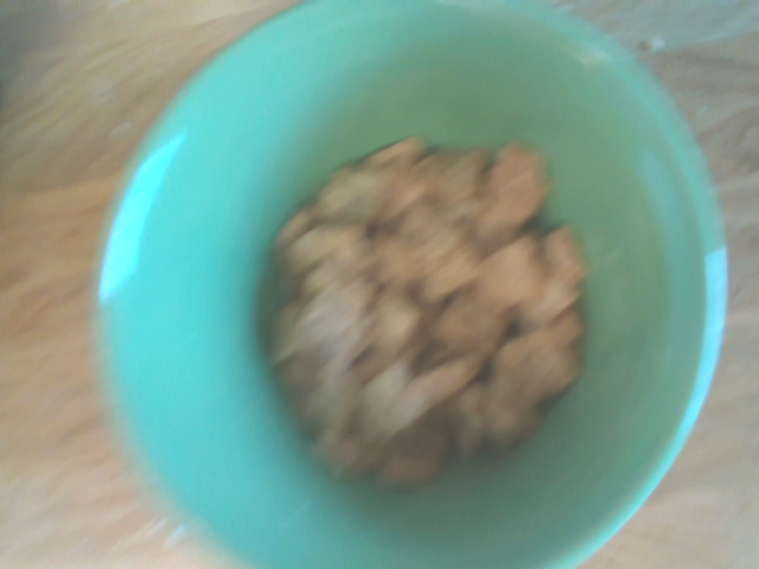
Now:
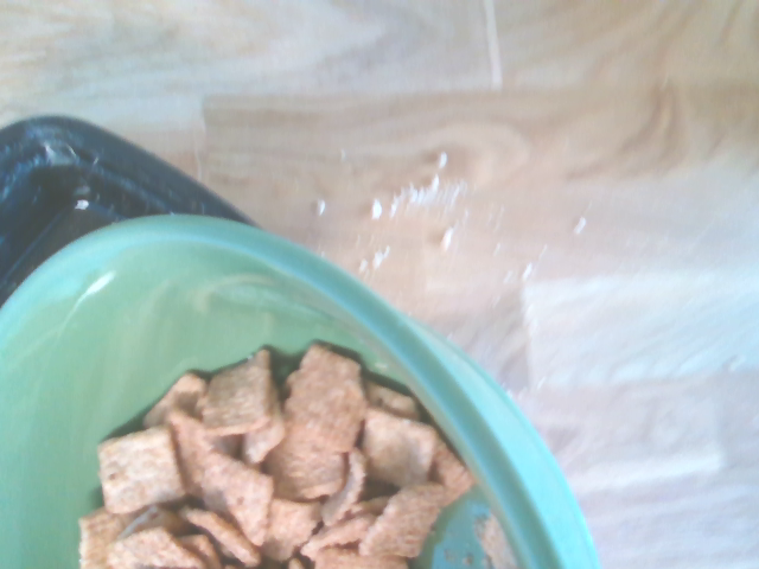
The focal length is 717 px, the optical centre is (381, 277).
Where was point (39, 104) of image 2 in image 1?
out of view
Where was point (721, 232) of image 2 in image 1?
out of view
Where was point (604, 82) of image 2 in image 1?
out of view
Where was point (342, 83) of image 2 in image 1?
out of view
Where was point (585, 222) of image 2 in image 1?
out of view
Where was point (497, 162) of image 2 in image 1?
out of view
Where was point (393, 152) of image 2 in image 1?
out of view
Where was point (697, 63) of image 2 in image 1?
out of view
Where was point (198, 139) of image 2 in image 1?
out of view
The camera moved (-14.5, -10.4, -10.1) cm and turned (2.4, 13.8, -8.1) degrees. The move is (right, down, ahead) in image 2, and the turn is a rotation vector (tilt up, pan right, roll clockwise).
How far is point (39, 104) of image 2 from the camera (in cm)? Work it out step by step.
Same point in image 1: out of view, so can't triangulate
Estimated depth ≈ 33.0 cm
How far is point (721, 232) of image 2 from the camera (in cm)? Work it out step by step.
Same point in image 1: out of view, so can't triangulate
Estimated depth ≈ 38.2 cm
